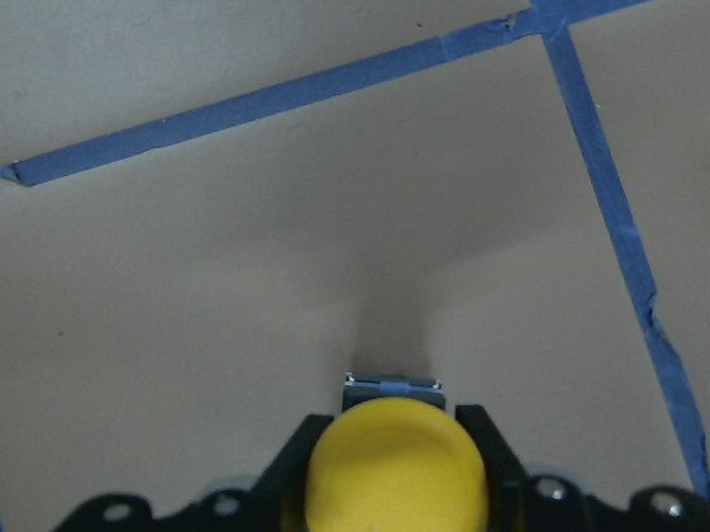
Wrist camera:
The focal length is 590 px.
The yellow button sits 0.028 m from the gripper's fingertips.
